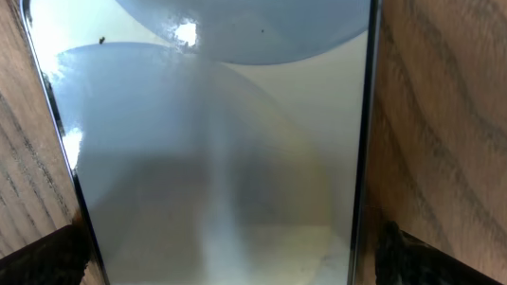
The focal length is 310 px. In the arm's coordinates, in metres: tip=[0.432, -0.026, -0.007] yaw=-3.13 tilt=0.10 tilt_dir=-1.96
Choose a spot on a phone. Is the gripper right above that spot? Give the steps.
Phone: pixel (207, 59)
Going straight down, the gripper lands at: (232, 243)
Gap right in the picture ≈ -0.006 m
Gap up in the picture ≈ 0.056 m
Picture right, in the arm's axes = (cos(yaw), sin(yaw)) = (cos(-3.13), sin(-3.13)) = (-1.000, -0.012)
Picture up, in the arm's axes = (-sin(yaw), cos(yaw)) = (0.012, -1.000)
Move = gap right · picture right + gap up · picture up = -0.006 · (-1.000, -0.012) + 0.056 · (0.012, -1.000) = (0.007, -0.056) m
Target = tip + move = (0.432, -0.026) + (0.007, -0.056) = (0.439, -0.082) m
Distance to move = √(0.007² + (-0.056)²) = 0.056 m
Lined up (within 0.02 m)? 0.056 ≥ 0.02, so no
